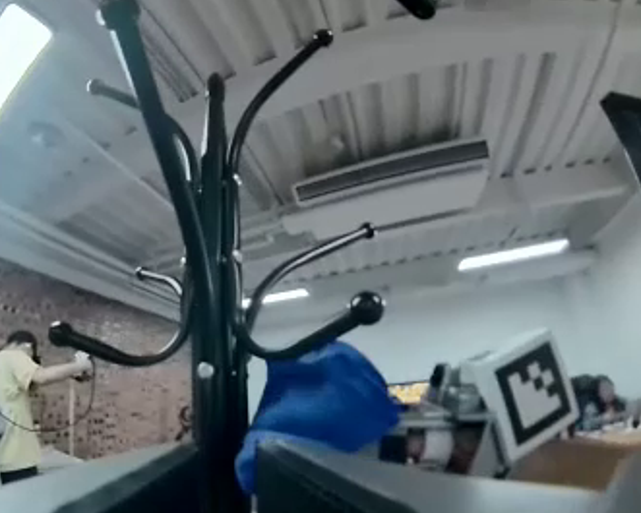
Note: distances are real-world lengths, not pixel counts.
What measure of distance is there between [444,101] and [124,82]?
1.834 m

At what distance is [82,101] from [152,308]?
240.2 cm

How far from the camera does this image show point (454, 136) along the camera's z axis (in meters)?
2.076

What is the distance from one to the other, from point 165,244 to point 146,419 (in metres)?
1.946

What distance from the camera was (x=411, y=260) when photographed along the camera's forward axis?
387.6 centimetres

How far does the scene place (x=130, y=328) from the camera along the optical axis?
2575 millimetres

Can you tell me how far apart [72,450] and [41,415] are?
44.3cm

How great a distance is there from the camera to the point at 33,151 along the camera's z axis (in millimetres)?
1298

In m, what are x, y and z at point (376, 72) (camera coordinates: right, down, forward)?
(0.298, -0.836, 1.324)

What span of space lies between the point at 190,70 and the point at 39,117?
966mm

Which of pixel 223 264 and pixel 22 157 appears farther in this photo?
pixel 22 157

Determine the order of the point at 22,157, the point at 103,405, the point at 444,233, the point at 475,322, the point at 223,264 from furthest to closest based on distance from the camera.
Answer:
1. the point at 475,322
2. the point at 444,233
3. the point at 103,405
4. the point at 22,157
5. the point at 223,264

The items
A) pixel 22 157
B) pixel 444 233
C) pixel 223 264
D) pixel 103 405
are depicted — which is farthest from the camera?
pixel 444 233

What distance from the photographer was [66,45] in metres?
0.917

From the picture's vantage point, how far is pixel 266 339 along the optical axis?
3.944m

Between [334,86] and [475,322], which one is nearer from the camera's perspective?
[334,86]

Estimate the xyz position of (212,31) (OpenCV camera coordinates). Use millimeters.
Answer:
(-415, -1082, 1172)

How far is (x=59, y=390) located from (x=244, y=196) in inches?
89.34

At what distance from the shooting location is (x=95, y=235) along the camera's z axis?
2.234 m

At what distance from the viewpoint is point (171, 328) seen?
3290 millimetres

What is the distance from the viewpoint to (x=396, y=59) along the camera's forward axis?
1.301 meters

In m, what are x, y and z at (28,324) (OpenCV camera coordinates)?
(-2.190, 0.469, 1.437)

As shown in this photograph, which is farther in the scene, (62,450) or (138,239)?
(138,239)
